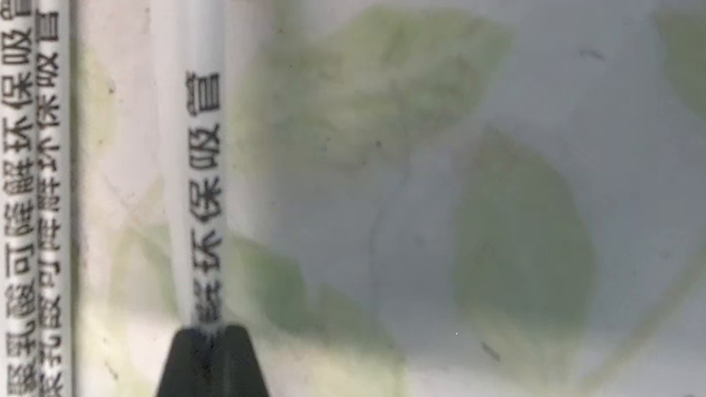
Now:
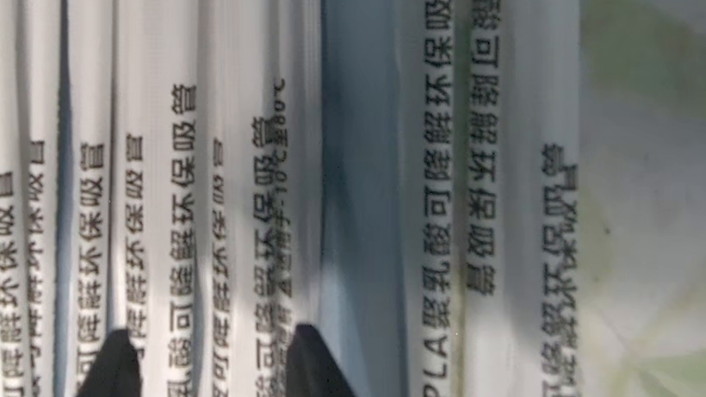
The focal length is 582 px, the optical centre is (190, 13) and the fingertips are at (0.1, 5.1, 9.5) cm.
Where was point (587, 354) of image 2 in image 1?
[91, 220]
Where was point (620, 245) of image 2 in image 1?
[124, 106]
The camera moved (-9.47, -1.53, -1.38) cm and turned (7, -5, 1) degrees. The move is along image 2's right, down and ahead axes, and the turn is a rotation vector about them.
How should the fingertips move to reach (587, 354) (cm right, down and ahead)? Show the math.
In image 1: (91, 220)
Lens distortion: small
With the camera's turn undone = (91, 220) rotated by (-7, 5, -1) degrees = (143, 303)
Shift in x = 143 - 587 = -444 px
Pixels from centre = 143 - 190 = -47 px
Depth = (focal length × move right - pixels from centre × move ahead) / shift = (582 × (-9.47) - (-47) × (-1.38)) / (-444) = (-5511.54 - 64.86) / (-444) = -5576.4 / (-444) = 12.6 cm
Right of the camera ≈ 8.7 cm
Down from the camera ≈ 7.0 cm
Offset = (right, down, depth) - fingertips = (8.7, 7.0, 12.6) - (0.1, 5.1, 9.5) = (8.6, 1.9, 3.1) cm
Between the fingers? no
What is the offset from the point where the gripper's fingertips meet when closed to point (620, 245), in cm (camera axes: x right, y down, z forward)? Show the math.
In image 1: (124, 106)
Lens distortion: small
With the camera's turn undone = (124, 106) rotated by (-7, 5, -1) degrees = (176, 181)
Shift in x = 176 - 620 = -444 px
Pixels from centre = 176 - 190 = -14 px
Depth = (focal length × move right - pixels from centre × move ahead) / shift = (582 × (-9.47) - (-14) × (-1.38)) / (-444) = (-5511.54 - 19.32) / (-444) = -5530.86 / (-444) = 12.5 cm
Right of the camera ≈ 9.3 cm
Down from the camera ≈ 4.7 cm
Offset = (right, down, depth) - fingertips = (9.3, 4.7, 12.5) - (0.1, 5.1, 9.5) = (9.2, -0.4, 3.0) cm
Between the fingers? no
